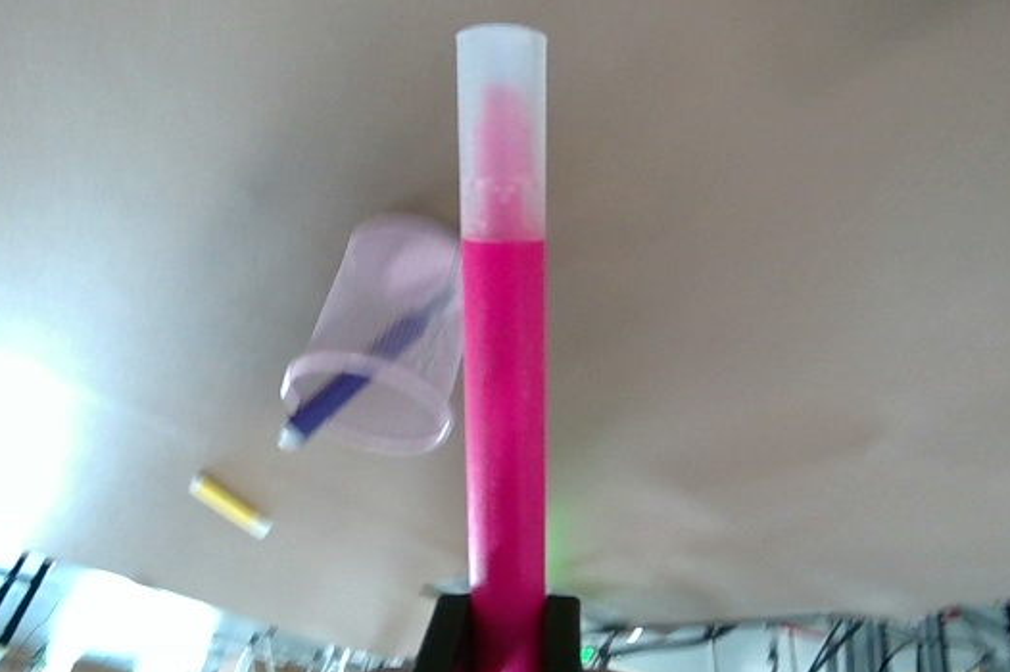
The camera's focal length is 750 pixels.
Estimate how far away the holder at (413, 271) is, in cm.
41.9
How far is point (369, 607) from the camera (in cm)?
114.9
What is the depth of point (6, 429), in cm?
76.7
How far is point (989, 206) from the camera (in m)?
0.338
